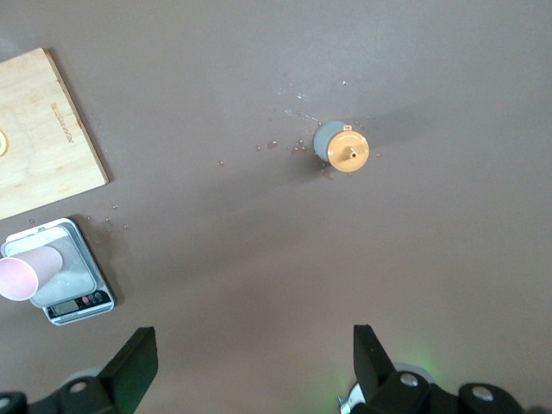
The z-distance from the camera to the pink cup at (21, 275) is 53.3 centimetres.
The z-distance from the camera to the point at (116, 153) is 60.4 centimetres.
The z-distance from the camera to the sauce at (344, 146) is 42.7 centimetres.
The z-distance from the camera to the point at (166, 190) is 61.9 centimetres.
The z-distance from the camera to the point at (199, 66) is 55.7 centimetres.
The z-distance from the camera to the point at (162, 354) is 72.2 centimetres.
